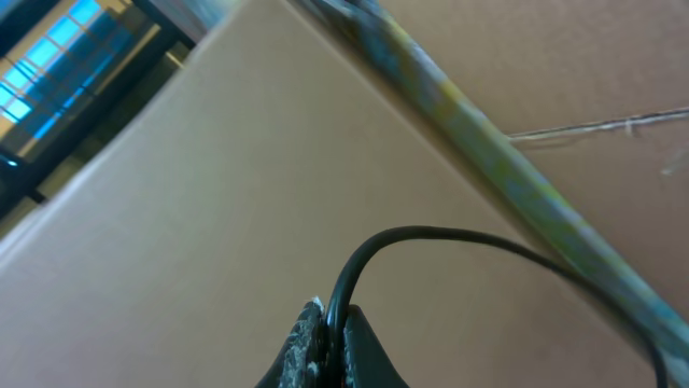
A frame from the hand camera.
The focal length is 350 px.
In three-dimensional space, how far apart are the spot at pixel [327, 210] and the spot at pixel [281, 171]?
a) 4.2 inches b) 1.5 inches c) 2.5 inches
c
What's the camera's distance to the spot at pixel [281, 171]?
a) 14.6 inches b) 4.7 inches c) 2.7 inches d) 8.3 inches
a
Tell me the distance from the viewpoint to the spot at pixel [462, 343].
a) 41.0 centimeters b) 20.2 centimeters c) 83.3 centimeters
a
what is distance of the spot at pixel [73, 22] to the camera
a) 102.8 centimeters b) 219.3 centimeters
b
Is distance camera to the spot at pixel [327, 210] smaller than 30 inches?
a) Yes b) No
a
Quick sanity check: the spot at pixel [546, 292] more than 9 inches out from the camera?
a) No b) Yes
b
